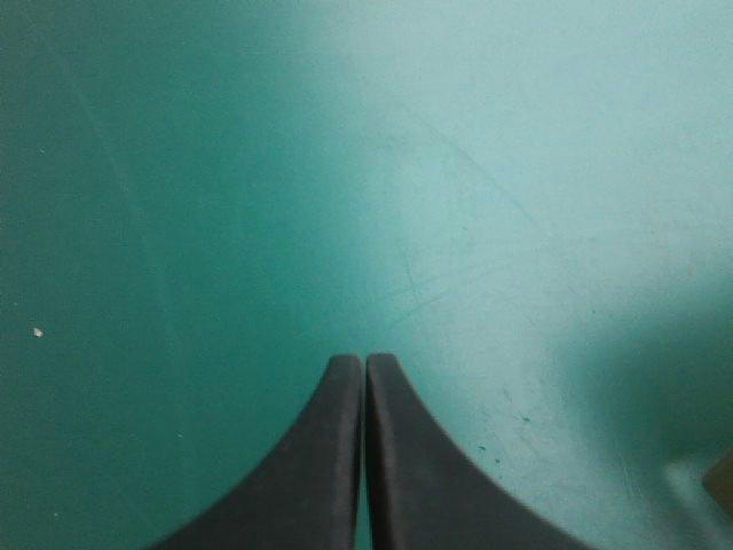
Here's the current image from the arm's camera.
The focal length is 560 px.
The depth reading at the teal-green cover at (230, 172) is 15.2 inches.
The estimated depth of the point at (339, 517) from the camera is 2.6 inches.
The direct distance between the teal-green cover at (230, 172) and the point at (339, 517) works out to 13.5 inches.
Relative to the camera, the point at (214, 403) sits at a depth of 13.8 inches.
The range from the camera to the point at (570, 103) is 14.9 inches.
